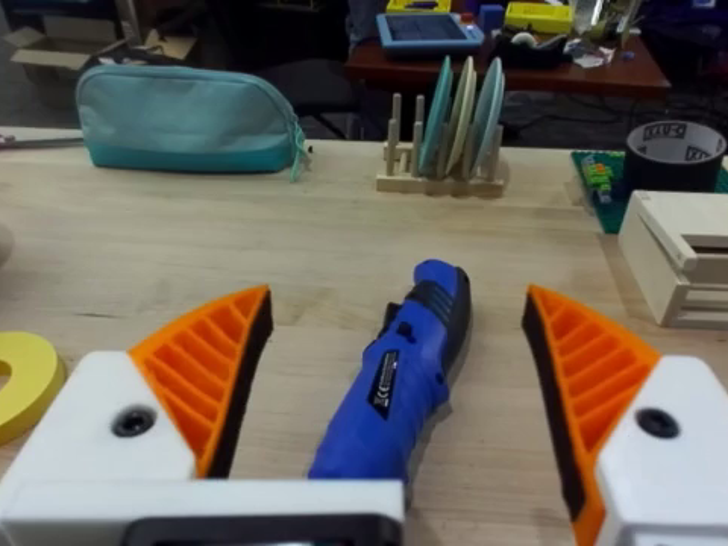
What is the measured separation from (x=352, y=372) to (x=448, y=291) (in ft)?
0.28

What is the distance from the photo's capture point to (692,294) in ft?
1.26

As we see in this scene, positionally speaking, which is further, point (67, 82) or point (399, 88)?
point (67, 82)

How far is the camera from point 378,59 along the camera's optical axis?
4.179ft

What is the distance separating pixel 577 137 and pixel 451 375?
2619 millimetres

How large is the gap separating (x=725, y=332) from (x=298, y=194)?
1.309 feet

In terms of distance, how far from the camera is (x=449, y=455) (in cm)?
32.0

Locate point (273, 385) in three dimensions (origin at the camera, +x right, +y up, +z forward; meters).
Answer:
(-0.059, -0.074, 0.367)

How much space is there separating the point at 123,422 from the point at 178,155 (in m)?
0.51

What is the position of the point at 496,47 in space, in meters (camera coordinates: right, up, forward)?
(0.296, 0.503, 1.220)

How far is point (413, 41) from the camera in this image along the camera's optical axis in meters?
1.27

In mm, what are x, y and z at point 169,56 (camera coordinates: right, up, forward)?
(-1102, 1227, 3160)

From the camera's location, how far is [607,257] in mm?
487

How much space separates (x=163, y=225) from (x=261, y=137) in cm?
14.1

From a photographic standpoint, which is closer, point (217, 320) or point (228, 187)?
point (217, 320)

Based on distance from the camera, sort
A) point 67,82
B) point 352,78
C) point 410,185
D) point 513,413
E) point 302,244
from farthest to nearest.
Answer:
point 67,82 > point 352,78 > point 410,185 > point 302,244 > point 513,413

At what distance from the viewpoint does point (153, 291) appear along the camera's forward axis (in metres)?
0.45

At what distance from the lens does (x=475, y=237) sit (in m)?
0.52

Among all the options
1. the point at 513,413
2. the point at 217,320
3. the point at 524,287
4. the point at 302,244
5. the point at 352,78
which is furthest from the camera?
the point at 352,78

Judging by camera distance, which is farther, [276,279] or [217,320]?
[276,279]

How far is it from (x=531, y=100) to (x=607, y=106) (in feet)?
1.33

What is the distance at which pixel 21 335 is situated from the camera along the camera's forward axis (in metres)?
0.39

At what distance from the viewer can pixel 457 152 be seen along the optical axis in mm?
526
